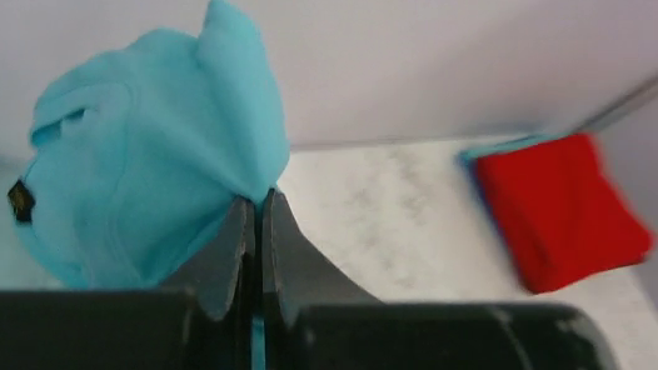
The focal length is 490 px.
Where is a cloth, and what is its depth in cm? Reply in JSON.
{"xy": [564, 221], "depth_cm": 68.3}
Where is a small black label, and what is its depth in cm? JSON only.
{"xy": [23, 196], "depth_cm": 16.6}
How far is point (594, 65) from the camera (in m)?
0.714
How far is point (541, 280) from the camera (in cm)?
65.6
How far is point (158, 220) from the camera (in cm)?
15.6
